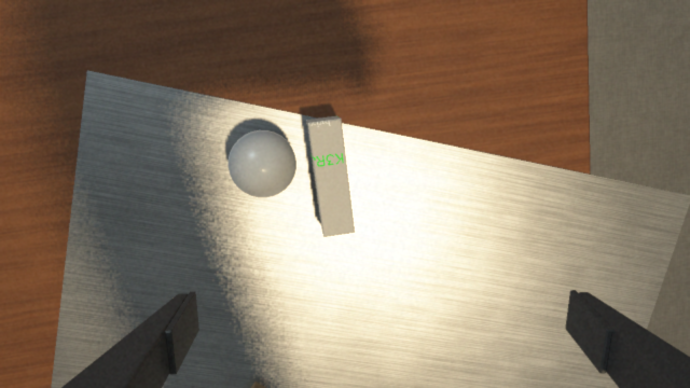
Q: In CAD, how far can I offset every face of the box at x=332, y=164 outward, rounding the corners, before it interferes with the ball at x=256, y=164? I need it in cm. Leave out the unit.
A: 1.0
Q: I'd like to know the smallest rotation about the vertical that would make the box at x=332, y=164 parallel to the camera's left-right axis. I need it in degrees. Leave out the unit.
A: 83
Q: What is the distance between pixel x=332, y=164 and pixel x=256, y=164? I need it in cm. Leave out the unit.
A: 4.8
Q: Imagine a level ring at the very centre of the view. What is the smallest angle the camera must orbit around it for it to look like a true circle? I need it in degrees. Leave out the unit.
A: 13
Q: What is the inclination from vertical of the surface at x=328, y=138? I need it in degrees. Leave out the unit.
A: 90
